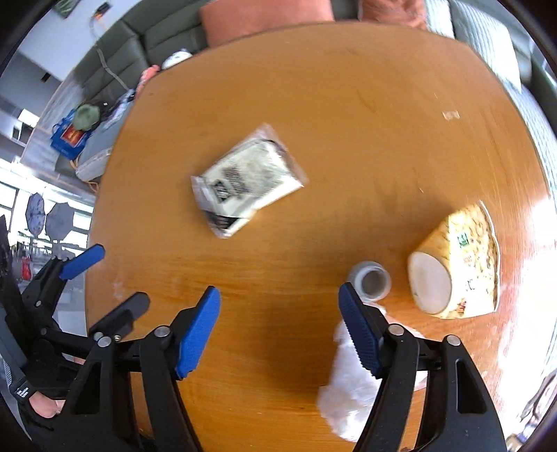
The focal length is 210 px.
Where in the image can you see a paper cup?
(456, 264)

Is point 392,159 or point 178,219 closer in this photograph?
point 392,159

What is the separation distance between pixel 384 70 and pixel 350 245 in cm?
21.8

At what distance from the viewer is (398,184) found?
0.498 feet

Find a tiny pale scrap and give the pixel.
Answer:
[450,115]

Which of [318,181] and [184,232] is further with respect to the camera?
[184,232]

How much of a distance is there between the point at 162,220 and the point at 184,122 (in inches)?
5.40

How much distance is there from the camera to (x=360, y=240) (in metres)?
0.154

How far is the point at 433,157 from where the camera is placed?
14.6cm

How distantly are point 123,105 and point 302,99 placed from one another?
51.50 inches

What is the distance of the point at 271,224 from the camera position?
175mm

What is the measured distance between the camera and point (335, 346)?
0.468 ft

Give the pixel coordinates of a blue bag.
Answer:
(68, 137)

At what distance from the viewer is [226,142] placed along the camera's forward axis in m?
0.207

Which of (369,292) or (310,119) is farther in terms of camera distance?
(310,119)

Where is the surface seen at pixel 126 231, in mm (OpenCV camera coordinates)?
(-201, -5, 229)

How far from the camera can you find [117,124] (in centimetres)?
81.0

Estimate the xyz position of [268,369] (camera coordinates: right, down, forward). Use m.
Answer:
(-0.009, 0.111, 0.152)

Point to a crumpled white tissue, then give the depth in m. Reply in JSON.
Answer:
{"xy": [352, 379], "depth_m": 0.109}

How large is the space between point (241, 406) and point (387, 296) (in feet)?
0.535

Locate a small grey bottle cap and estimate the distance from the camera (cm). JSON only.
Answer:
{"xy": [370, 280], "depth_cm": 14.0}

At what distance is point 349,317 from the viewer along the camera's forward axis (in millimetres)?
97
